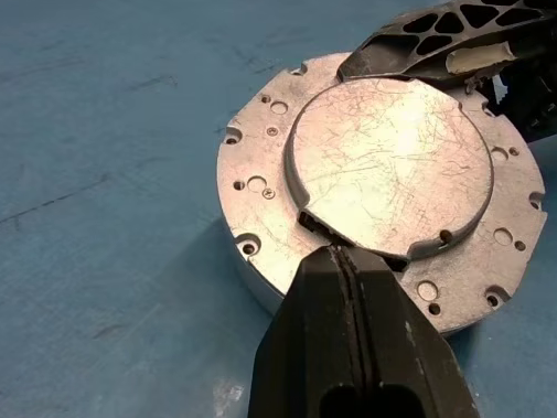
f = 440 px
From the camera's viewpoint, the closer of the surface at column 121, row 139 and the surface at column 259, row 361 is the surface at column 259, row 361.
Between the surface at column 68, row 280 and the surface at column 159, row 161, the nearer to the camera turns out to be the surface at column 68, row 280.
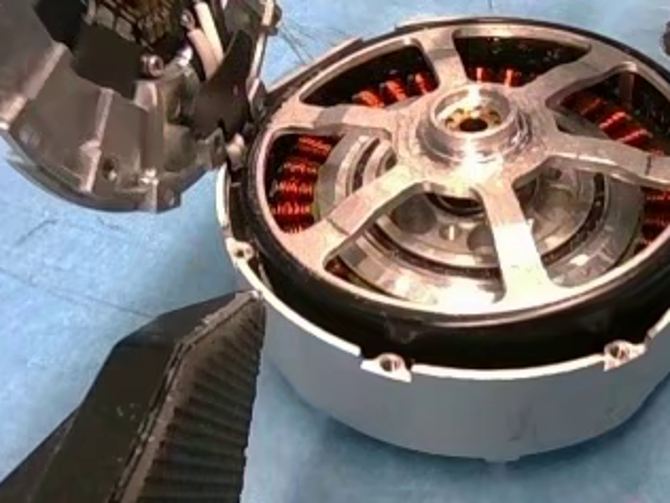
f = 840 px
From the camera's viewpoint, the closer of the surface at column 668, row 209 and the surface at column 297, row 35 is the surface at column 668, row 209.
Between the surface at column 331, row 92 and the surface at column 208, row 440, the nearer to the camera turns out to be the surface at column 208, row 440.
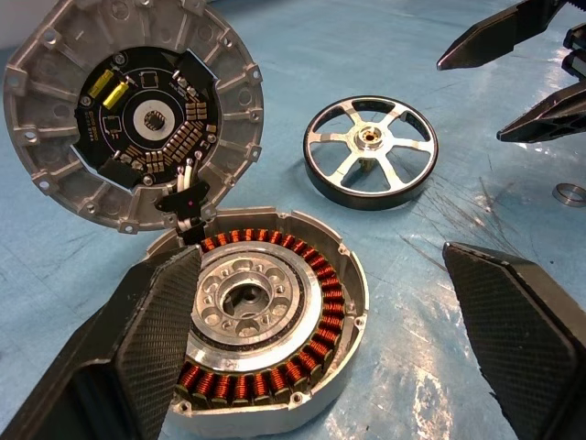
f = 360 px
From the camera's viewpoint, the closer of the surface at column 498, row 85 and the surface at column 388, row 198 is the surface at column 388, row 198.
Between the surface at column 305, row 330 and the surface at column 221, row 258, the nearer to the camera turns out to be the surface at column 305, row 330.
